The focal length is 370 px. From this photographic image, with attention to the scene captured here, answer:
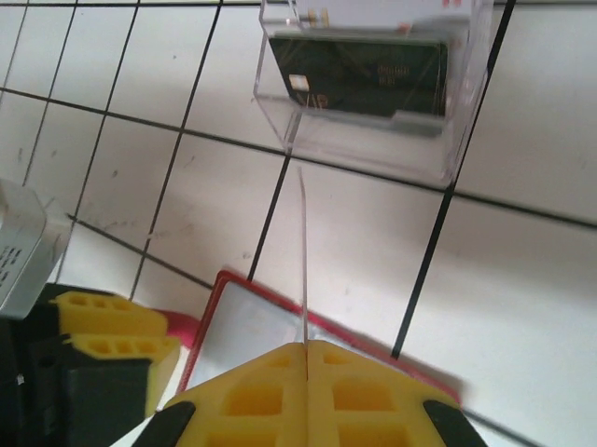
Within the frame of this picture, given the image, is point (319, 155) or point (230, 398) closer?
point (230, 398)

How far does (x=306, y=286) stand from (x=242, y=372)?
0.479 ft

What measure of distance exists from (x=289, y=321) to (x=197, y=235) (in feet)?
0.315

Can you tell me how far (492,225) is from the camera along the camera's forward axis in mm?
177

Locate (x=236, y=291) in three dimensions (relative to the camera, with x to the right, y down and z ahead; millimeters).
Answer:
(-40, 41, 236)

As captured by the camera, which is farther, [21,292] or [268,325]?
[268,325]

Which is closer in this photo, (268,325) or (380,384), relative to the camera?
(380,384)

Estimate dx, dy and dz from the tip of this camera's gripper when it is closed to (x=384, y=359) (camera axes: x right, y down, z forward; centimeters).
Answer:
(4.3, 3.5, 9.8)

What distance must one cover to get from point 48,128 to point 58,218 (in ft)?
0.979

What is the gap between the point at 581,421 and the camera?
0.504 feet

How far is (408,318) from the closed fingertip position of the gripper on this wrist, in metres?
0.112

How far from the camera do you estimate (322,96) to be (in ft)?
0.658

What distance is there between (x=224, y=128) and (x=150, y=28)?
13.4cm

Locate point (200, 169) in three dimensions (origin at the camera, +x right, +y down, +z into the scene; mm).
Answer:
(-71, -43, 268)

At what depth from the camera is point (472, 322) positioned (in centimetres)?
17.6

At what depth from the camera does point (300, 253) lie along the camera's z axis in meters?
0.223

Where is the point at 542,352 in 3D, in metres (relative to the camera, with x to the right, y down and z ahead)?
(0.109, 0.056, 0.162)

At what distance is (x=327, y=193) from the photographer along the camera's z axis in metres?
0.219

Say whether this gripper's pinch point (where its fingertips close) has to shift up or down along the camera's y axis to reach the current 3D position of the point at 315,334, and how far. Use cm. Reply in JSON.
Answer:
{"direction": "down", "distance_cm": 2.6}

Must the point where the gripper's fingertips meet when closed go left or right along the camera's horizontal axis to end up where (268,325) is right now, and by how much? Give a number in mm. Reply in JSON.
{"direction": "left", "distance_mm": 20}

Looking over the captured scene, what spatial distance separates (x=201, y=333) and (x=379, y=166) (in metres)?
0.158

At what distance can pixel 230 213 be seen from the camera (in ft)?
0.822

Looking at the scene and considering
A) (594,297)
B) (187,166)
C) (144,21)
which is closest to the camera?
(594,297)

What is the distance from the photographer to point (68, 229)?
0.138 metres

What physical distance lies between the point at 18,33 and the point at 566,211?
21.92 inches

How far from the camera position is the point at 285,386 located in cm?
6.9

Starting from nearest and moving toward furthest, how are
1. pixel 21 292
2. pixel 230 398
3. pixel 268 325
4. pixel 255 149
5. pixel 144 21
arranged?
pixel 230 398 → pixel 21 292 → pixel 268 325 → pixel 255 149 → pixel 144 21
